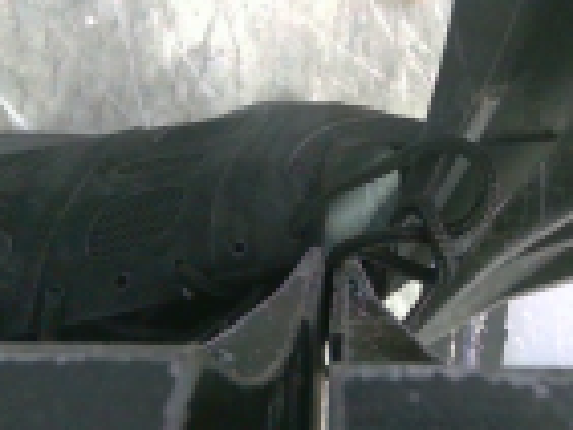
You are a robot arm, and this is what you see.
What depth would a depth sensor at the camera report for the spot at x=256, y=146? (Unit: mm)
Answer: The depth of the spot at x=256, y=146 is 163 mm.
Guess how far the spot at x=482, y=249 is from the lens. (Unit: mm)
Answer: From the lens, the spot at x=482, y=249 is about 113 mm away.
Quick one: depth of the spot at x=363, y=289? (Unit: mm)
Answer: The spot at x=363, y=289 sits 111 mm from the camera.
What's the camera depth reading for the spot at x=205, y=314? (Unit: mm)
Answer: The spot at x=205, y=314 lies at roughly 143 mm from the camera.
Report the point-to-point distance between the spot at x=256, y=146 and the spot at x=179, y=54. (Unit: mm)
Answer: Going straight from the spot at x=256, y=146 to the spot at x=179, y=54 covers 107 mm.
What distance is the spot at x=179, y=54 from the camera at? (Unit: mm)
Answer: Seen from the camera, the spot at x=179, y=54 lies at a depth of 248 mm.
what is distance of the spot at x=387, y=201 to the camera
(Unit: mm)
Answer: The spot at x=387, y=201 lies at roughly 145 mm from the camera.
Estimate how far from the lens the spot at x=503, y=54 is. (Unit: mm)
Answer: From the viewpoint of this photo, the spot at x=503, y=54 is 98 mm away.
